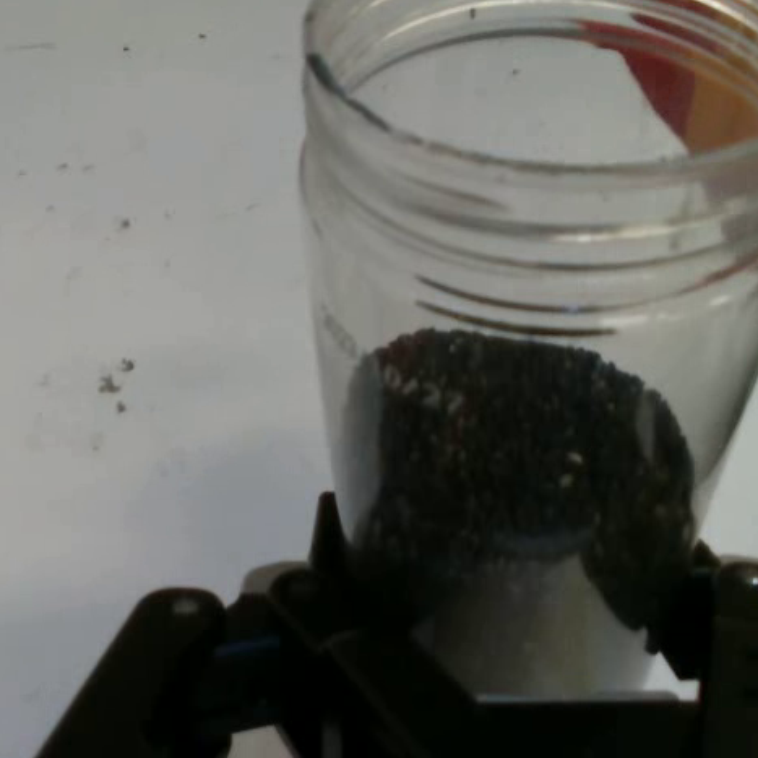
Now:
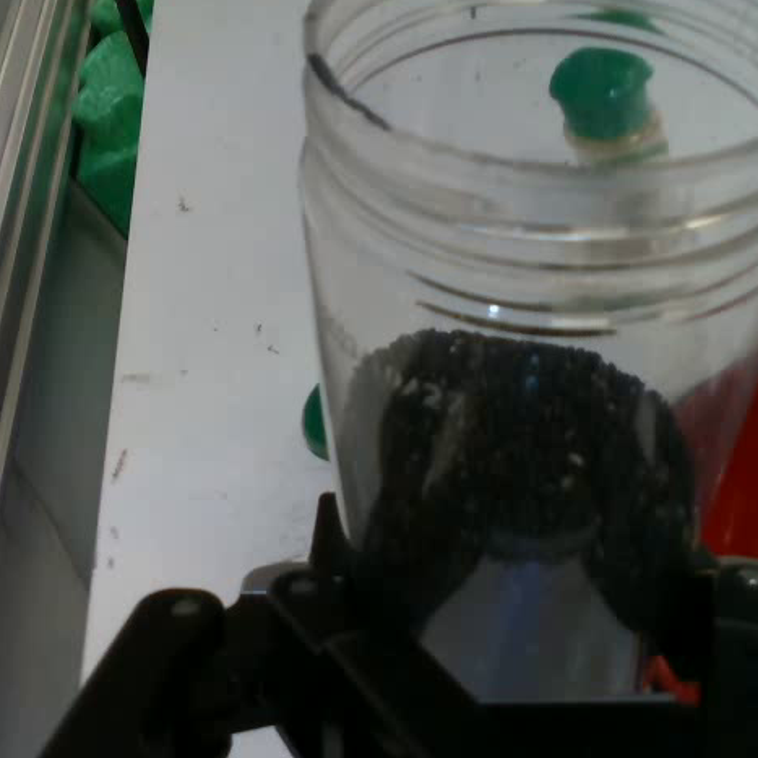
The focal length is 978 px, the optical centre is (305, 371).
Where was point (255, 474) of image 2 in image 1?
out of view
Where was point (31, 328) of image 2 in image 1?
out of view
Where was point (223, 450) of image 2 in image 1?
out of view
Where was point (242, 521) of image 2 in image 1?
out of view
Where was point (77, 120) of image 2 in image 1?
out of view
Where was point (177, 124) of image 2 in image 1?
out of view
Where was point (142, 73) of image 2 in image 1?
out of view
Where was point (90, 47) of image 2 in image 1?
out of view
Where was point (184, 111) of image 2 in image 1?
out of view
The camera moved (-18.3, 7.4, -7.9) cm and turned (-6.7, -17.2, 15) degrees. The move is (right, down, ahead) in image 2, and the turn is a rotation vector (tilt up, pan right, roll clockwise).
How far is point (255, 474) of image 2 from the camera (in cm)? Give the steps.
Same point in image 1: out of view, so can't triangulate
Estimated depth ≈ 44.9 cm
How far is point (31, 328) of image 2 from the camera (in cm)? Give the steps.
Same point in image 1: out of view, so can't triangulate
Estimated depth ≈ 69.3 cm
